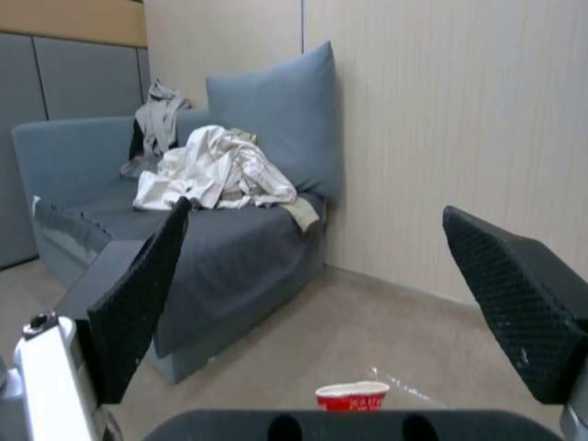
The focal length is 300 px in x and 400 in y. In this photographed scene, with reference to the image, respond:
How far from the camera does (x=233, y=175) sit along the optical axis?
106.9cm

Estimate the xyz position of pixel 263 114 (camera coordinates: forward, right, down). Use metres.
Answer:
(1.185, -0.121, -0.321)

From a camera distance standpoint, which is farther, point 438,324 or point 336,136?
point 336,136

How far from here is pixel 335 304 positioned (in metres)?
1.08

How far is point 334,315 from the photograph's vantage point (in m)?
1.02

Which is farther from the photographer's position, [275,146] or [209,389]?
[275,146]

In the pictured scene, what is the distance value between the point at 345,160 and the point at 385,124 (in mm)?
190

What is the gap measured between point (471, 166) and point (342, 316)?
0.55m

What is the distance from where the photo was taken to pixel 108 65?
5.720ft

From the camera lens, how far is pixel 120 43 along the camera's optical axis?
1773mm

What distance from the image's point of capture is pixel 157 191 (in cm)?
106.0

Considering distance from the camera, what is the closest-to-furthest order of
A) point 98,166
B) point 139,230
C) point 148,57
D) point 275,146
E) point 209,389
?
point 209,389, point 139,230, point 275,146, point 98,166, point 148,57

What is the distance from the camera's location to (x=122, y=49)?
1.78 metres

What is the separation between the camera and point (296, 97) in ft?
3.63

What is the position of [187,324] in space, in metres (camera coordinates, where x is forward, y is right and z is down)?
(0.742, -0.265, 0.189)

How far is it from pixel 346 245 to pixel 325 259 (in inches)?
4.75

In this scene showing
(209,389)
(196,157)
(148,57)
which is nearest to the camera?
(209,389)

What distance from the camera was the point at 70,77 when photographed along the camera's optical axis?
162.0 cm

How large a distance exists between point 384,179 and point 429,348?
0.47 m

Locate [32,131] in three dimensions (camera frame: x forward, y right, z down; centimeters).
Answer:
(143.4, -126.2, -32.9)

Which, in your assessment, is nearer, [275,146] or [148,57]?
[275,146]

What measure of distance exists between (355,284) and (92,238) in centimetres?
91.1

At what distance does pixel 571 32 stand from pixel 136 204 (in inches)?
51.98
